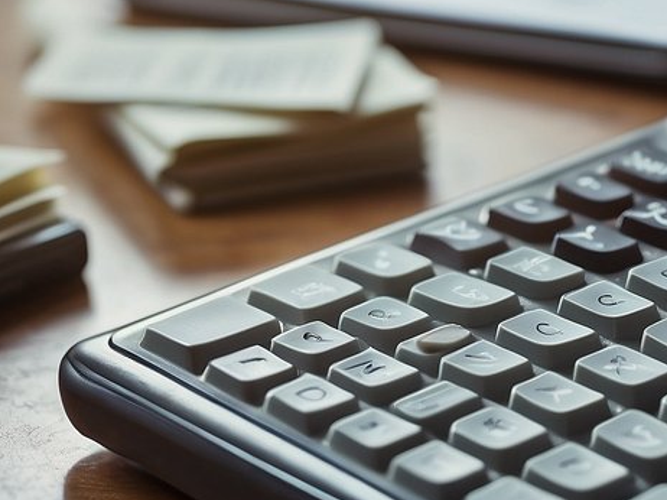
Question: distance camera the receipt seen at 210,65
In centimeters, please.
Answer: about 49.6 centimetres

